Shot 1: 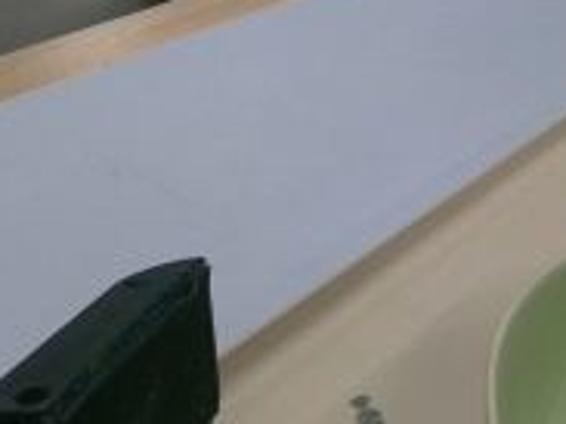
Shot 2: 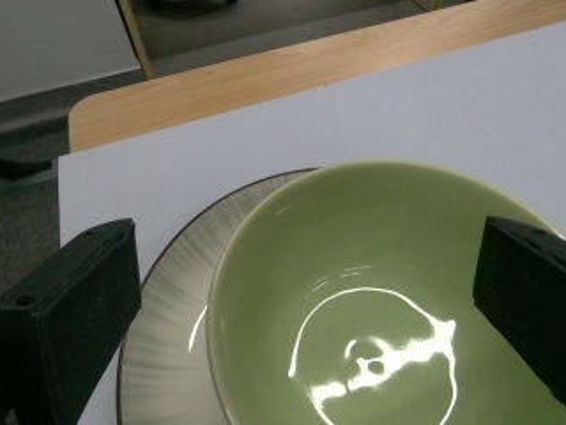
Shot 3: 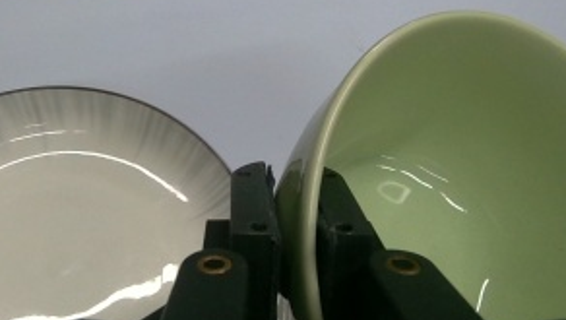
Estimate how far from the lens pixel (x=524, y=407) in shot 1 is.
0.165 m

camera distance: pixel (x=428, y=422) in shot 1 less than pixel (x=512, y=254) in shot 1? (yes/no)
yes

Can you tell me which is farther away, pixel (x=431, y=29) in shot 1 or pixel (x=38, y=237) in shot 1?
pixel (x=431, y=29) in shot 1

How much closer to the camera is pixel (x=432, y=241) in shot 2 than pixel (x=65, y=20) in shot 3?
0.094 m

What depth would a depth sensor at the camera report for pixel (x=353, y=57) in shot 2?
0.355 m

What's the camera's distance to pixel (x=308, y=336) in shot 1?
0.238 m

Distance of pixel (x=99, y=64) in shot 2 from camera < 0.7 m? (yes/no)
no

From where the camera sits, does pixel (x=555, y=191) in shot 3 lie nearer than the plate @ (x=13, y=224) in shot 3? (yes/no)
yes

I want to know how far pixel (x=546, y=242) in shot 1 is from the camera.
0.263 m

